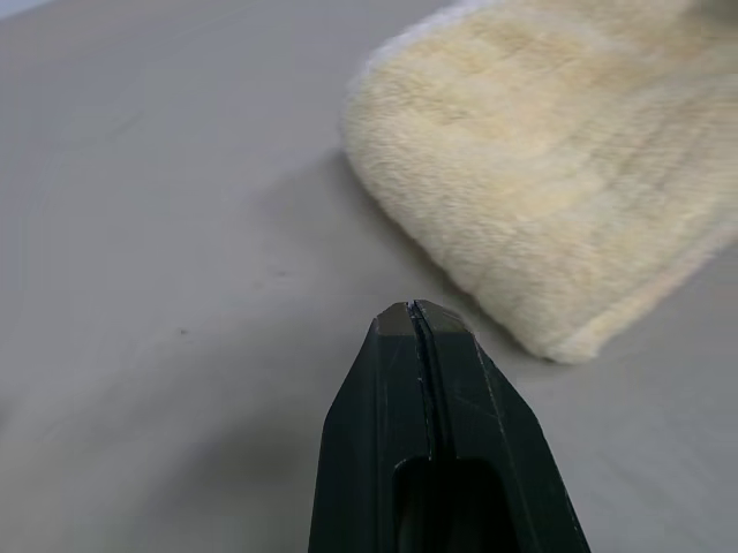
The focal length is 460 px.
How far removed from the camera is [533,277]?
4.57 inches

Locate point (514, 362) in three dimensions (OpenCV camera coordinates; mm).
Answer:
(40, 23, 124)

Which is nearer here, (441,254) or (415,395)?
(415,395)

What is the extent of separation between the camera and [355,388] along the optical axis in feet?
0.229

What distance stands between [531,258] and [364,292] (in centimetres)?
5.5

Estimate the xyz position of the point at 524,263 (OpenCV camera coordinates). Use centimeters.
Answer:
(4.0, -0.4, 11.7)

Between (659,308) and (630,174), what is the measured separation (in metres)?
0.039

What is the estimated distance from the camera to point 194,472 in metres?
0.120

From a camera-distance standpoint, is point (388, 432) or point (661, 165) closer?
point (388, 432)

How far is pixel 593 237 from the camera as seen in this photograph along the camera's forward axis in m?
0.119

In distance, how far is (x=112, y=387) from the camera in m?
0.146

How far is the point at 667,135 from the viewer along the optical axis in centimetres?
13.4

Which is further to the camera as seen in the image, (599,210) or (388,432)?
(599,210)

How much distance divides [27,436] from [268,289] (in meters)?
0.087

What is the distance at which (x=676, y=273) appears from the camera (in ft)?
0.417

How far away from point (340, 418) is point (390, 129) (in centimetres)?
9.5

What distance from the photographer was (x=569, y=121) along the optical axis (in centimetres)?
14.5

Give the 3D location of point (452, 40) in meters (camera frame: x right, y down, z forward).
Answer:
(0.026, -0.074, 0.141)

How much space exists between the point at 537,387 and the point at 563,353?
0.45 inches

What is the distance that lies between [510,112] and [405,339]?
103mm

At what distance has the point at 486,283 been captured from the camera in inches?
4.81
